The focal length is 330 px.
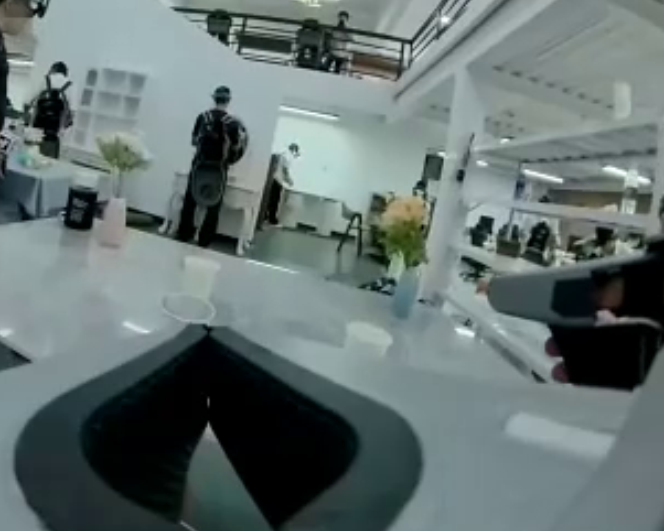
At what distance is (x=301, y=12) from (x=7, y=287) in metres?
7.995

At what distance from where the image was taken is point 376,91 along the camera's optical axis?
5.269 meters

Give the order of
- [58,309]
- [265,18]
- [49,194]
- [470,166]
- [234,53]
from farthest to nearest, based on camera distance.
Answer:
1. [265,18]
2. [234,53]
3. [470,166]
4. [49,194]
5. [58,309]

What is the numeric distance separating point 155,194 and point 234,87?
173.1cm

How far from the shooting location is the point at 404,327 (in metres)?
0.836

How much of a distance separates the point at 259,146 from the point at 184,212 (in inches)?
50.38

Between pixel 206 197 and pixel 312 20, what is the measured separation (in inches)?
159.07

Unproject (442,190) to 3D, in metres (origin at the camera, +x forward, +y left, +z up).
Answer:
(3.304, -1.080, 0.673)

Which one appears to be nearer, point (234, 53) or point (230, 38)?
point (234, 53)

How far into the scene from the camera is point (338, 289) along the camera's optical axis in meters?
0.975

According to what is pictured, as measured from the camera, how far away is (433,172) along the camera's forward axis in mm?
5952

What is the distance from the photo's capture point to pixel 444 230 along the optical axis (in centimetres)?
328.0

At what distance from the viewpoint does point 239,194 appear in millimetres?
3625

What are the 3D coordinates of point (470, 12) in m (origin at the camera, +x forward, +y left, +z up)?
(2.578, -1.454, 2.141)

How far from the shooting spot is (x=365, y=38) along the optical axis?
5.341 meters

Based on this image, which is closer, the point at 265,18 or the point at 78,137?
the point at 78,137

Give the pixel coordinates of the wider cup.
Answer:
(190, 309)

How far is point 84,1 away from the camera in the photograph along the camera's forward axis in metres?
2.753
